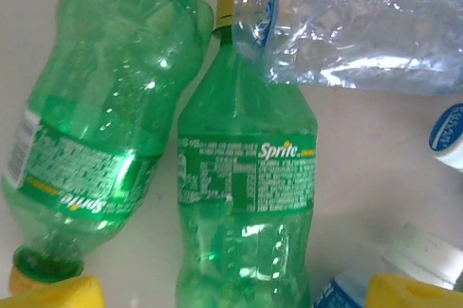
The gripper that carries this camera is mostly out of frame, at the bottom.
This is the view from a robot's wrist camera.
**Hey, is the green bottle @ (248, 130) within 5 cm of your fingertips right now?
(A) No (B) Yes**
A

